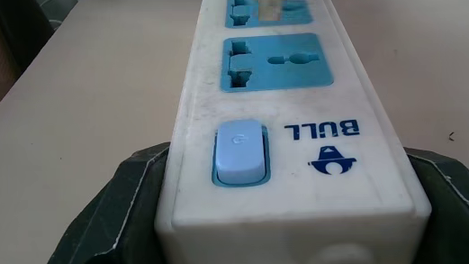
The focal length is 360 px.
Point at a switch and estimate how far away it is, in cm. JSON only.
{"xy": [239, 158], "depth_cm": 7.5}
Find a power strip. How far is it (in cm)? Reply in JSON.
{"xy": [291, 182], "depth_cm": 7.4}
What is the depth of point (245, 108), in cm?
9.0
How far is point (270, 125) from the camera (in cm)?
8.5
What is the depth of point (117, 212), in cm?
6.1
